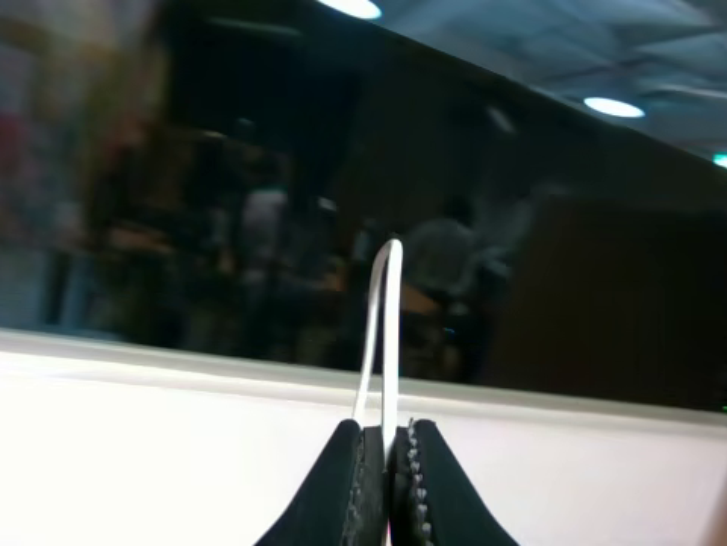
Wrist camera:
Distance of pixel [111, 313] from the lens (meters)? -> 0.618 m.
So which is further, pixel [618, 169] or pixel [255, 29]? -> Pixel [618, 169].
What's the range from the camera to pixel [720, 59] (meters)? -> 0.899 m.
